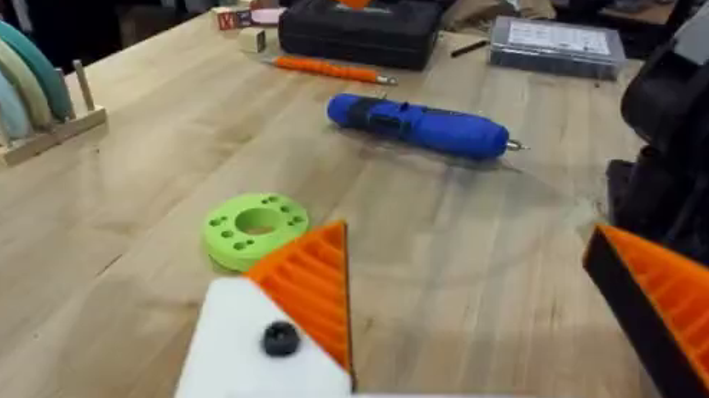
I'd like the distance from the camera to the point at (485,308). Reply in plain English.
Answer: Measured from the camera, the point at (485,308) is 393 mm away.
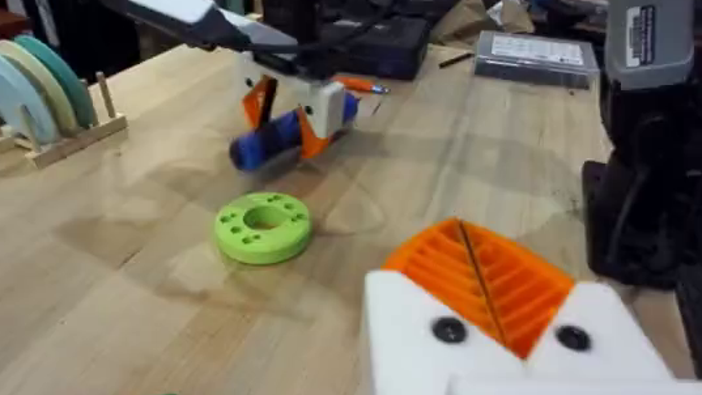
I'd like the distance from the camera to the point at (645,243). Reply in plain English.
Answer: Measured from the camera, the point at (645,243) is 432 mm away.
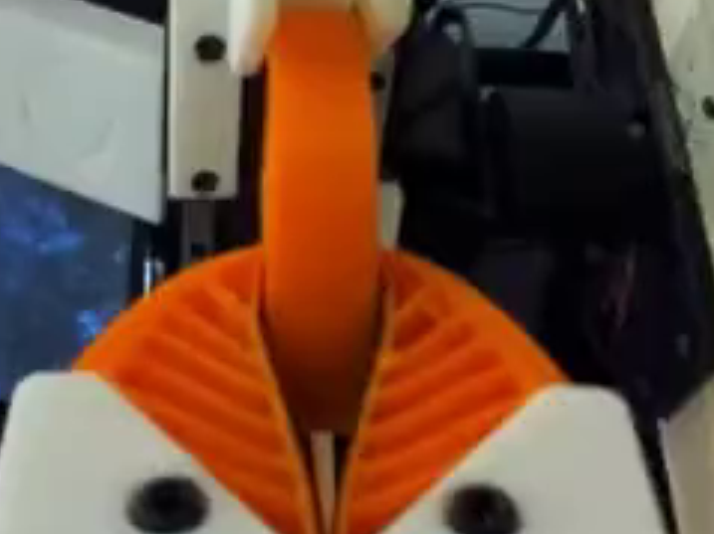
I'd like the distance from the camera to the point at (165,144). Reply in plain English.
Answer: Measured from the camera, the point at (165,144) is 301 mm away.
